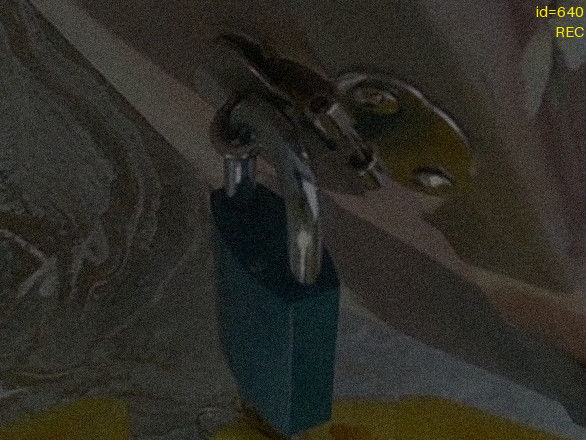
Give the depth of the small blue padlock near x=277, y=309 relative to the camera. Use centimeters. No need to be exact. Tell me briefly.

9cm or so.

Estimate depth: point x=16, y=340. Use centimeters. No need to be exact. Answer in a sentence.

I'd say 14cm.

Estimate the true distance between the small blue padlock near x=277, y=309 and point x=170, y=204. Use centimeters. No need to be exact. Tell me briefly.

Roughly 8cm.

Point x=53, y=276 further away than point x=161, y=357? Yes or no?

No

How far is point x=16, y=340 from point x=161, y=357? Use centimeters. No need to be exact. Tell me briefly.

roughly 4cm

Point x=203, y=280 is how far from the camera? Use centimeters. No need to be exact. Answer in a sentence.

Point x=203, y=280 sits about 17cm away.

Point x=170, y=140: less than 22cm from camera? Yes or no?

Yes

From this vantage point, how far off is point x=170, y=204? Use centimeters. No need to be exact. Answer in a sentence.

Its depth is about 16cm.

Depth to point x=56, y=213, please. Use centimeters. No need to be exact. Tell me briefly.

14cm from the camera.

